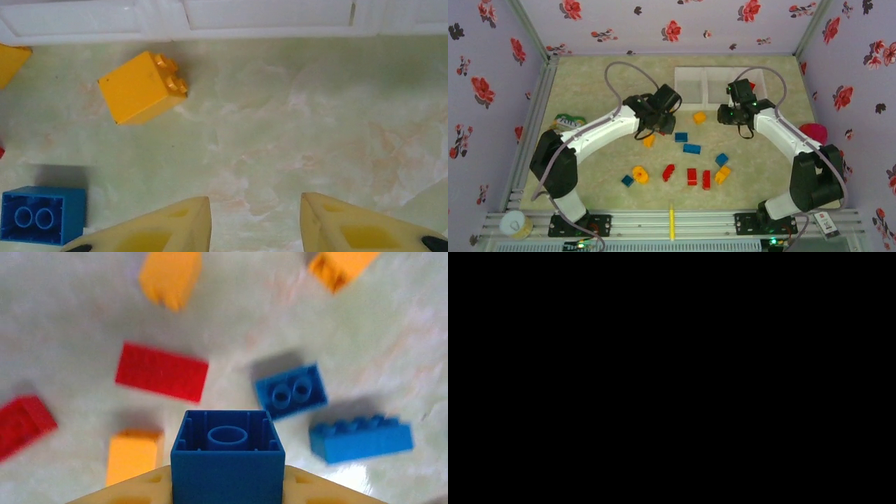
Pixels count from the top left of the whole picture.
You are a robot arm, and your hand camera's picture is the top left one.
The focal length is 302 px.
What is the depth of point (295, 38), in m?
0.200
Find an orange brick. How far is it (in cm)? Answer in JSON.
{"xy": [142, 88], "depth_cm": 18.1}
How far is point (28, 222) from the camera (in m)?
0.199
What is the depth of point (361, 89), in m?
0.191
